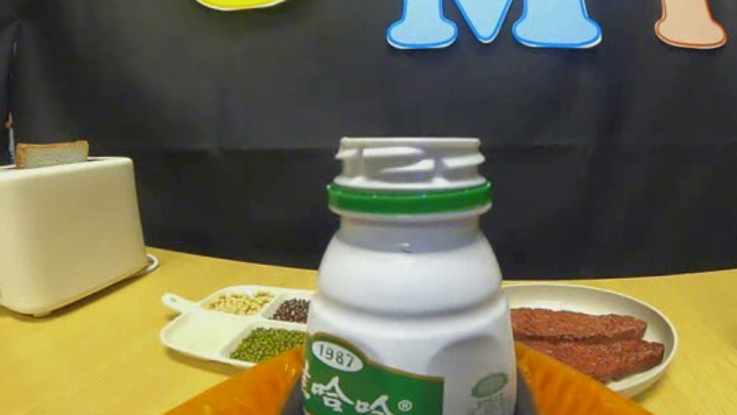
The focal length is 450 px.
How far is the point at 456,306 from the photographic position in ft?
0.312

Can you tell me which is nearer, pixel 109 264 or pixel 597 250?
pixel 109 264

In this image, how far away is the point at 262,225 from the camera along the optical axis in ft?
2.233

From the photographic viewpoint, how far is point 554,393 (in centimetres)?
10.6

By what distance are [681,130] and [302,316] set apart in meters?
0.593

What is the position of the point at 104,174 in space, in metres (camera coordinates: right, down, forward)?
(-0.314, -0.038, 0.465)

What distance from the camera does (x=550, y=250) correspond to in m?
0.614

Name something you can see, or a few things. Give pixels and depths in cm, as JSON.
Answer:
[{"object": "bottle", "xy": [408, 373], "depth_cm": 9.2}, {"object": "plate", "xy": [627, 305], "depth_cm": 32.5}]

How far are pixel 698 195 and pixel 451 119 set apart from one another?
0.413 meters

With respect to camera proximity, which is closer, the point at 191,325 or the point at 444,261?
the point at 444,261

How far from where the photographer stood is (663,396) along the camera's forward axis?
0.244m

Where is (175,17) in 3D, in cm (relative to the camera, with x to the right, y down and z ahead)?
(-33.1, -35.1, 63.3)

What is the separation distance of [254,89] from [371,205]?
0.602 m

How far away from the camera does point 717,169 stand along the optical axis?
539 millimetres

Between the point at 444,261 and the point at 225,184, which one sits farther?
the point at 225,184

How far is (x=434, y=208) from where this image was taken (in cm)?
9.4

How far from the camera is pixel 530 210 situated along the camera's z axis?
1.993 feet

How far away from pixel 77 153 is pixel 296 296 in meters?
0.352
